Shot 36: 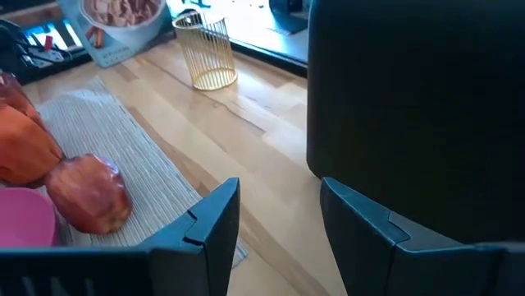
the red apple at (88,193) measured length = 3.0 in
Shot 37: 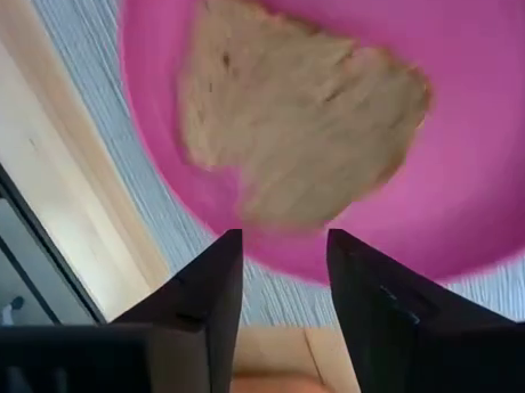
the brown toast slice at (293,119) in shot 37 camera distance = 6.7 in
